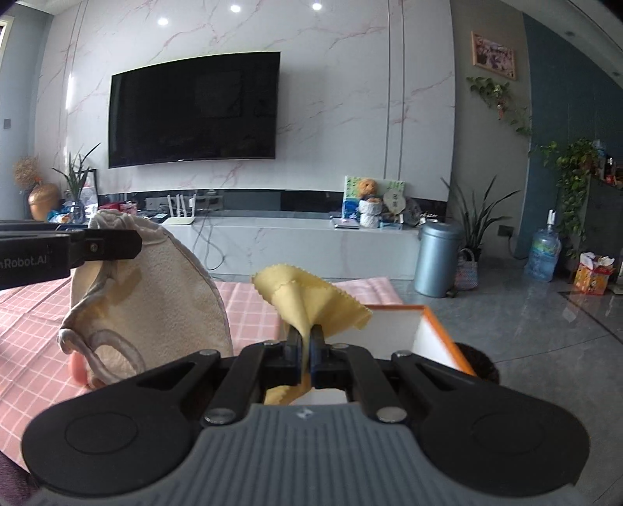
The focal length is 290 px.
Between the spot at pixel x=468, y=92 and the spot at pixel x=249, y=294, the greater distance from the camera belongs to the spot at pixel x=468, y=92.
The range from the camera to the spot at pixel x=306, y=156 is 1.8 metres.
Straight-line distance, the spot at pixel x=486, y=277 to the spot at pixel x=138, y=181: 2.6 metres.
The depth at the spot at pixel x=486, y=277 is 1.8 metres.
The distance between the lens and the spot at pixel x=157, y=61 is 1.5 metres.
